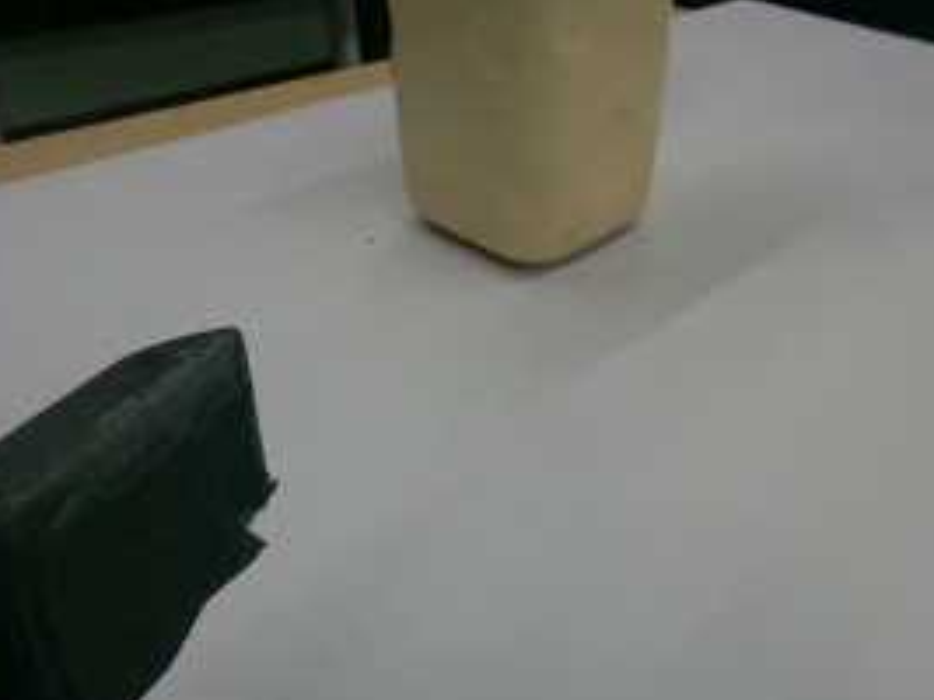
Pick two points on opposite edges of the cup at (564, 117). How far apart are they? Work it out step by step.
True span: about 9.7 cm
Edges: (397, 117), (659, 117)
Span in pixels = 659 - 397 = 262 px
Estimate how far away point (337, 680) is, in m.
0.156
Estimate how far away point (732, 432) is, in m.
0.225
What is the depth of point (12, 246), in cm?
28.2
